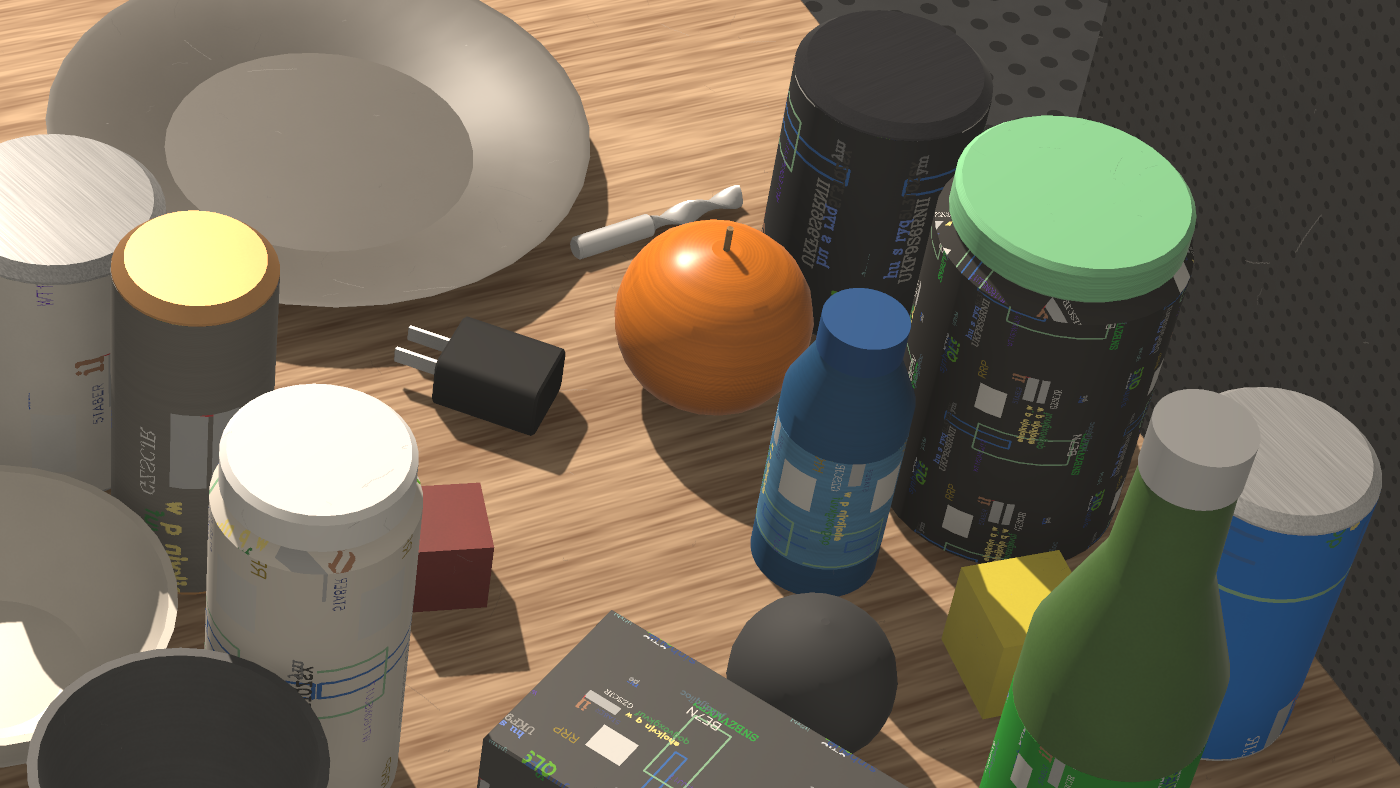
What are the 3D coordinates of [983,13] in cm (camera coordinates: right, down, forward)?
(23.5, -31.5, 257.5)

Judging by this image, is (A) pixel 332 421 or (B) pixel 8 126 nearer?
(A) pixel 332 421

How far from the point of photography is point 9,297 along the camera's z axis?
1011 millimetres

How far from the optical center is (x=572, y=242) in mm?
1204

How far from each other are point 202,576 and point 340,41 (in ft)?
1.00

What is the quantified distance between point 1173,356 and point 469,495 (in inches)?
27.68

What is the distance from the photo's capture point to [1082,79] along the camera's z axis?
8.295 feet

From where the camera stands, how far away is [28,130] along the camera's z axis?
1.22 metres

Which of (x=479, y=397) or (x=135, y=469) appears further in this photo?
(x=479, y=397)

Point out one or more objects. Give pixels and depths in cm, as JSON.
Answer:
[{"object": "bottle", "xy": [1136, 621], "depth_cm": 87.3}, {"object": "plate", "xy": [340, 132], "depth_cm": 123.6}]

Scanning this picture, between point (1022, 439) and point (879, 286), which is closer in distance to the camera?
point (1022, 439)

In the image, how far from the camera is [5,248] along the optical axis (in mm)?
1009

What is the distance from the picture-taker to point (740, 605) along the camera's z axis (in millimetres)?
1088

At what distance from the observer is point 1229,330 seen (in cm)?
162.8

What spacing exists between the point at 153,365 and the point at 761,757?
0.23 m

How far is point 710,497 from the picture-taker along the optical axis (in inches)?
44.24

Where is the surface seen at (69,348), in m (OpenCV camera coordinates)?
(-0.208, -0.015, 1.028)

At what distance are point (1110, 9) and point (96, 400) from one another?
771 mm
